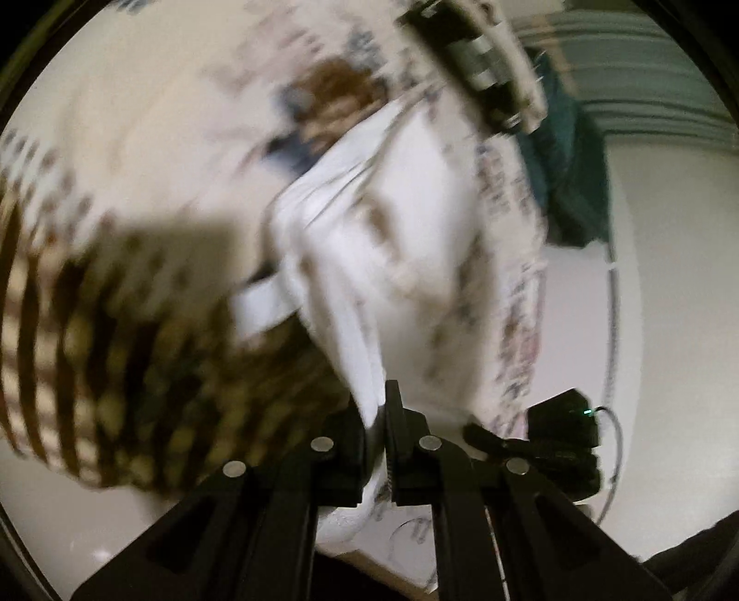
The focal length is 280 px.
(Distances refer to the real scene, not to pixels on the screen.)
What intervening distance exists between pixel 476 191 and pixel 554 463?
0.424 meters

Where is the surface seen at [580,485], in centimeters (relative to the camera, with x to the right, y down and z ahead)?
(15.4, 12.6, 13.3)

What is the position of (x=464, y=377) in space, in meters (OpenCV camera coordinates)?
(0.140, 0.095, 0.389)

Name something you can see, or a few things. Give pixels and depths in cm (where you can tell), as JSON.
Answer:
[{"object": "small white garment", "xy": [407, 241], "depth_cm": 25.7}, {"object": "dark teal cloth", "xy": [573, 175], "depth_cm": 61.1}, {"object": "white table", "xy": [573, 331], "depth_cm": 75.6}, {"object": "cable", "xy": [620, 449]}]

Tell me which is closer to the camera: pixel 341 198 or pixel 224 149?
pixel 224 149

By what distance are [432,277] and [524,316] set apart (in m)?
0.526

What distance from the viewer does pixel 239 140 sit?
5.98 inches

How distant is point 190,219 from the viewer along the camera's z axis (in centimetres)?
13.7

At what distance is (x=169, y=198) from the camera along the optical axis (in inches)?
4.93

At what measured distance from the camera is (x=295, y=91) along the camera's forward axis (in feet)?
0.582

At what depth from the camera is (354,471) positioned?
73 mm

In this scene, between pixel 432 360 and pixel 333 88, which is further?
pixel 432 360

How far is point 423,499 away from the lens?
6.6cm

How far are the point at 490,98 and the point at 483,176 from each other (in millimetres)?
156

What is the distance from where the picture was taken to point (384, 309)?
241 millimetres

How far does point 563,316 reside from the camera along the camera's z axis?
79.6 cm

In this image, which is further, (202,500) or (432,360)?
(432,360)

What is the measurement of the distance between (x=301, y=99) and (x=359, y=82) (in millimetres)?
91
